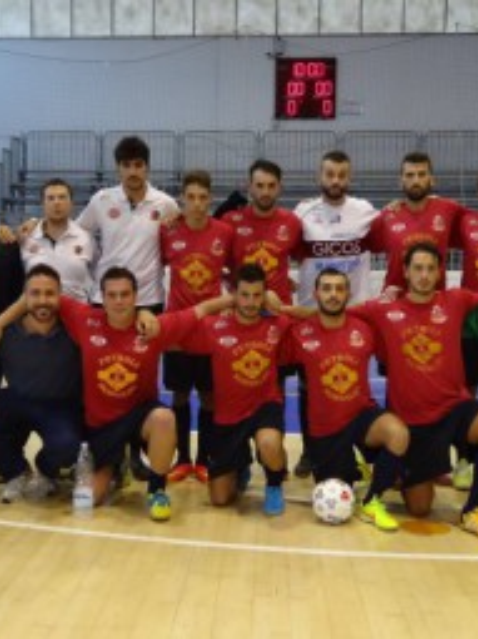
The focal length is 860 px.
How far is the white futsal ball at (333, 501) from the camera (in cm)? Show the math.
Endpoints: (333, 478), (333, 524)
True size ≈ 24.4 cm
Size in pixels = 524 - 478 = 46 px
Depth = focal length · true size / size in pixels = 860 · 24.4 / 46 = 456.2 cm
